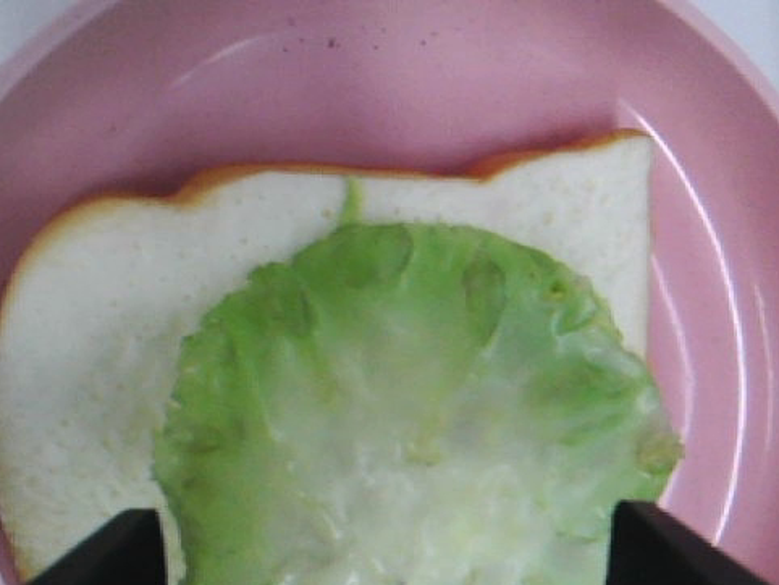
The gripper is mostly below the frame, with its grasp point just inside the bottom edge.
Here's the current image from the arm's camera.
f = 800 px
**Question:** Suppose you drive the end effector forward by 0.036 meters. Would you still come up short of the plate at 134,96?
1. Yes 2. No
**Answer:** 1.

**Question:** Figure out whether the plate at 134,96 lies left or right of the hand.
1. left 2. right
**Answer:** 1.

